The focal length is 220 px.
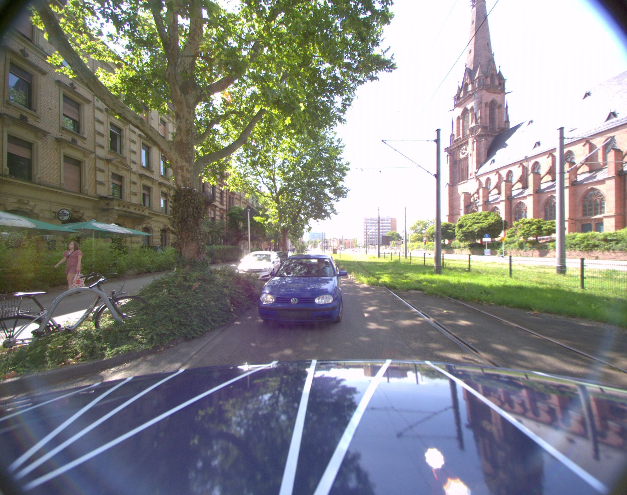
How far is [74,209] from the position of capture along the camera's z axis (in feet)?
46.0

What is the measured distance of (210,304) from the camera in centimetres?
472

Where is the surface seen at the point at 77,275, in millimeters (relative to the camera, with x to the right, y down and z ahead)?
(-7863, 858, 7305)

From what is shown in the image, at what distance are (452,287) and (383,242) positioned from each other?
64.7 meters

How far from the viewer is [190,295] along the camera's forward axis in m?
4.80

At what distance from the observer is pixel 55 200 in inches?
510

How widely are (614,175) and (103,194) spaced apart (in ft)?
203

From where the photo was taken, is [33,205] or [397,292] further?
[33,205]

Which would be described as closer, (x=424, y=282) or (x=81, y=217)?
(x=424, y=282)

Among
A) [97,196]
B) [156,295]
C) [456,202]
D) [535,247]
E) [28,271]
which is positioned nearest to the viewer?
[156,295]

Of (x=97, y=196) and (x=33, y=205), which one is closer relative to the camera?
(x=33, y=205)

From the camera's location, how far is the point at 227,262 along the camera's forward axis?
2373 cm

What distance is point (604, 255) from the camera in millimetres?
23146

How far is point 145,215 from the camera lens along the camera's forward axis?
1836 cm

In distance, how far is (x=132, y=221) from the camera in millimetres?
18291

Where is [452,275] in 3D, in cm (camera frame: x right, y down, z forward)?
(731, 138, 1171)

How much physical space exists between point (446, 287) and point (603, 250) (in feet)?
97.8

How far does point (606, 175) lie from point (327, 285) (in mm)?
52702

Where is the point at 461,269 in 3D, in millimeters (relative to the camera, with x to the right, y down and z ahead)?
(10144, 1346, 15191)

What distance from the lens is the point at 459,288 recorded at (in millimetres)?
7655

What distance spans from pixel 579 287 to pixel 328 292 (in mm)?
10825

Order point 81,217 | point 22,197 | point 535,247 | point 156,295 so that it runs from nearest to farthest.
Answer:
point 156,295, point 22,197, point 81,217, point 535,247

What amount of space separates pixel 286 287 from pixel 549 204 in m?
57.5
